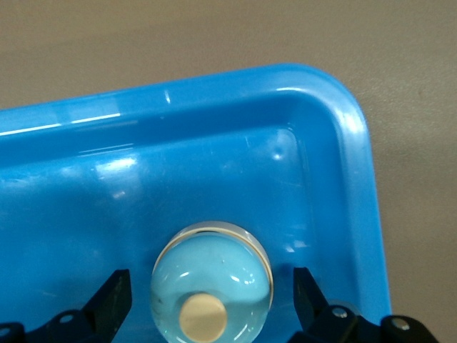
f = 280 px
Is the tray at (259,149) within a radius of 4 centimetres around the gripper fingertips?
No.
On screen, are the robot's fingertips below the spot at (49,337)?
No.
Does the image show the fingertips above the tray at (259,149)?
No.
